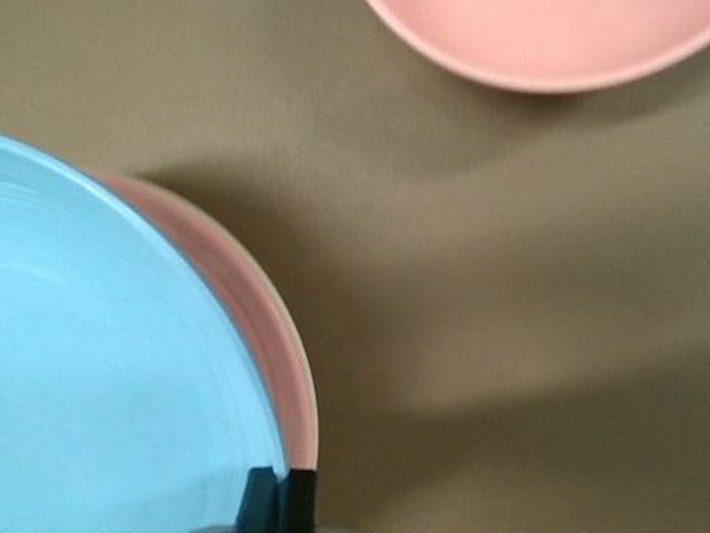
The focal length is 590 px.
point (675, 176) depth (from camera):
21.7 cm
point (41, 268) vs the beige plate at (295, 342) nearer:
Point (41, 268)
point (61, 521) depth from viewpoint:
19.3 cm
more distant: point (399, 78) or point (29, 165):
Point (399, 78)
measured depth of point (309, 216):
23.4 cm
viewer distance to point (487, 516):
23.3 cm
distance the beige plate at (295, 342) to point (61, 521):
10.1 cm
